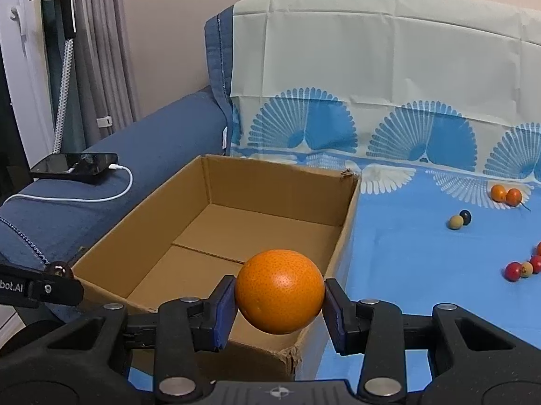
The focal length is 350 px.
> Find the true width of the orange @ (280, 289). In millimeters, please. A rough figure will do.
33
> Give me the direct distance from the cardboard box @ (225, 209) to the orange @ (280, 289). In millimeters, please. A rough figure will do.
523
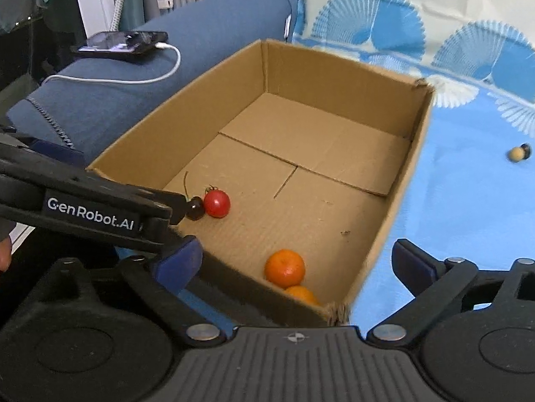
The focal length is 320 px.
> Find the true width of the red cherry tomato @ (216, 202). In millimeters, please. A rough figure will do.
32
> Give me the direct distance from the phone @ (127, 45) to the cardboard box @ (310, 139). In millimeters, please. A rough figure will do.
307
